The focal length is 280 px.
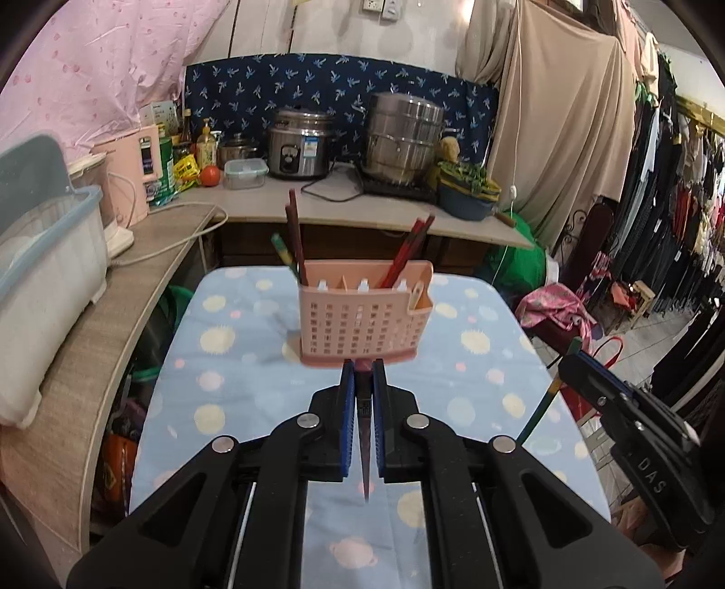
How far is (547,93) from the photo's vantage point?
2.678 ft

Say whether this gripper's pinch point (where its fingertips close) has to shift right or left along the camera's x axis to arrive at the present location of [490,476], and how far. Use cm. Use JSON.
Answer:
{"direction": "right", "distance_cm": 3.4}

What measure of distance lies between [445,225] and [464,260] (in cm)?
25.4

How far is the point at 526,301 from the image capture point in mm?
1010

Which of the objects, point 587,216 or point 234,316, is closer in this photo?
point 234,316

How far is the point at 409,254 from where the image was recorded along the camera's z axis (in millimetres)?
367

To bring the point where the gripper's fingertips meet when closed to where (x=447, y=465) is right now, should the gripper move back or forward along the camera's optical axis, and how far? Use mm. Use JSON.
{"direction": "back", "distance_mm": 71}

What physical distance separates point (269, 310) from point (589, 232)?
1549 millimetres

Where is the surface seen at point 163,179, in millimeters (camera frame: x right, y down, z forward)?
(-600, -345, 627)

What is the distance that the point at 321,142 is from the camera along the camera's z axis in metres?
0.870

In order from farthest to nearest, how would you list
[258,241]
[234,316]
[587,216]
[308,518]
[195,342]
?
[587,216], [258,241], [234,316], [195,342], [308,518]

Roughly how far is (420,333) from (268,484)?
1.225 feet

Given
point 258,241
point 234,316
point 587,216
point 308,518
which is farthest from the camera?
point 587,216

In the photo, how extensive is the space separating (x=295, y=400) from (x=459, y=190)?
31.17 inches

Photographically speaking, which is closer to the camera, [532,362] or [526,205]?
[532,362]

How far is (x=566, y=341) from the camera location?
3.130 ft

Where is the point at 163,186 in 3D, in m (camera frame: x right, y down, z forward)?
(-0.604, -0.325, 0.638)

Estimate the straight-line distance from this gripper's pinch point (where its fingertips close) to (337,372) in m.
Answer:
0.282

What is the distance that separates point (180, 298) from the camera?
67.9 cm

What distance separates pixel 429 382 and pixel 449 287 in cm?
27.5

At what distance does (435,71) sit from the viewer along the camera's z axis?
0.915m

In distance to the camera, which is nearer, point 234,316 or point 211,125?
point 234,316

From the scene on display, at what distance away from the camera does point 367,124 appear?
2.744 feet

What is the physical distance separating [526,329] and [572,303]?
268 mm

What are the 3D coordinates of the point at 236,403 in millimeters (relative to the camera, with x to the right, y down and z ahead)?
(-171, 148, 329)

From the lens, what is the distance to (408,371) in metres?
0.414

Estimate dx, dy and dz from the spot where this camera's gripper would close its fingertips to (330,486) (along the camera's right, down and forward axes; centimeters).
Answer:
(-3.8, 18.9, 13.6)
